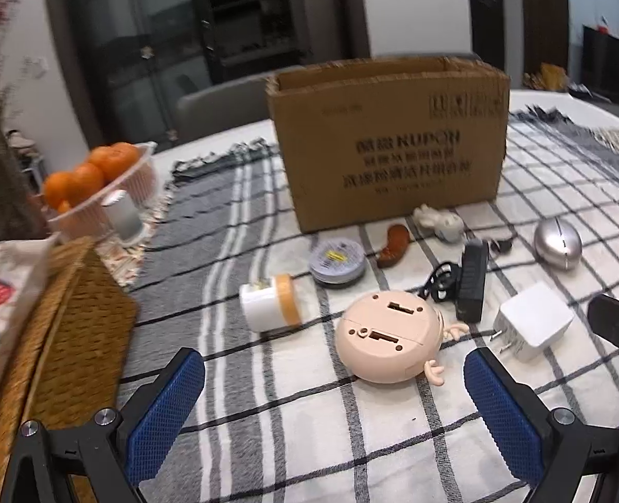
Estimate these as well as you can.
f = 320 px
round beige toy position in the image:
(389, 336)
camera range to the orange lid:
9 inches
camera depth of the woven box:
7 inches
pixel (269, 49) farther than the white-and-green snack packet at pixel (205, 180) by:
not in the image
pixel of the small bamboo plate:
not visible
